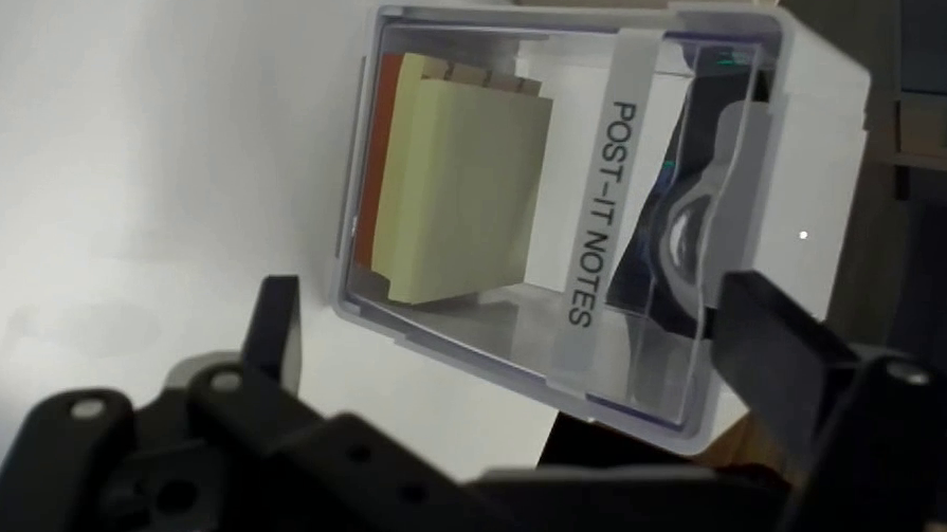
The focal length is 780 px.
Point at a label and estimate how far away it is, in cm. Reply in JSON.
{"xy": [637, 41], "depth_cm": 20.6}
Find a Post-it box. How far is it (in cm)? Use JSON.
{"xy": [608, 152], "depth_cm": 21.0}
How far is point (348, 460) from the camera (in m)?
0.091
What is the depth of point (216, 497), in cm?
11.5
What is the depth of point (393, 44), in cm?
27.2
